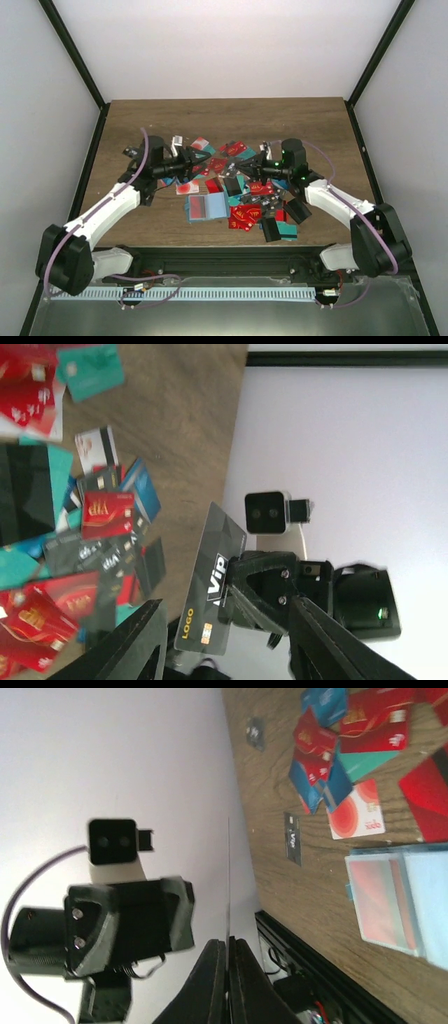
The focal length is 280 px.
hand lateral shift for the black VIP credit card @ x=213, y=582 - 0.9 cm to the left
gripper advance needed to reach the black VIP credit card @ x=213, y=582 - 6.3 cm
